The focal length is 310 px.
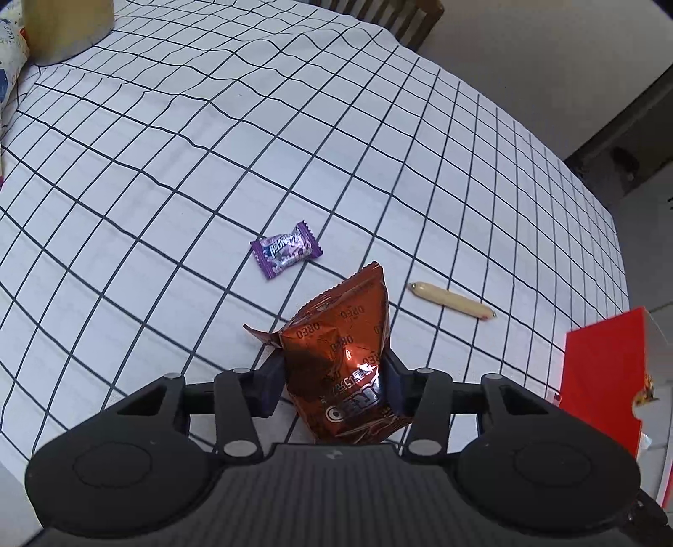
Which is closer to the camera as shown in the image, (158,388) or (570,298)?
(158,388)

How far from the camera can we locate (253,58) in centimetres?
27.7

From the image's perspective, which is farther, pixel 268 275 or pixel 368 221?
pixel 368 221

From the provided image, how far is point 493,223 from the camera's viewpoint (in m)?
0.294

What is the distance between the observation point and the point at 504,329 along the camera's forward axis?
251mm

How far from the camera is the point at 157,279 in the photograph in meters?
0.181

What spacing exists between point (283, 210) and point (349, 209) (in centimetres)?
5.2

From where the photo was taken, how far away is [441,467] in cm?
5.3

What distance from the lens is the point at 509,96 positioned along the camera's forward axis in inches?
33.93

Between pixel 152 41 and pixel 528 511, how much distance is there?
47.6cm

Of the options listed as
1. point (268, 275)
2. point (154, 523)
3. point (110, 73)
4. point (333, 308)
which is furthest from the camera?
point (110, 73)

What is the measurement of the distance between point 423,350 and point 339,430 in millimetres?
110

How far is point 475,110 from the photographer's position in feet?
1.225

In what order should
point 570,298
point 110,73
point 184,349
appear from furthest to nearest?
point 570,298, point 110,73, point 184,349

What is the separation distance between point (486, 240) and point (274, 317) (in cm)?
21.5

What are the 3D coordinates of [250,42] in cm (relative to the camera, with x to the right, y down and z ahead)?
(-9.8, -28.1, 28.3)

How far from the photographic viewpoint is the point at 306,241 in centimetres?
21.1

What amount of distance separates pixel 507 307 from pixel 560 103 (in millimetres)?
1073

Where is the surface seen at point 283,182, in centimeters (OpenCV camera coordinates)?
(-3.9, -7.6, 23.4)

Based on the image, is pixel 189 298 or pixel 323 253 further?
pixel 323 253

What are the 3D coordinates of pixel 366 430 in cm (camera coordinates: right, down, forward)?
(1.5, 6.7, 13.1)

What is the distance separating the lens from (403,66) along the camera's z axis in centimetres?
35.9

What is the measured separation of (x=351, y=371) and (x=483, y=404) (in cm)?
6.1
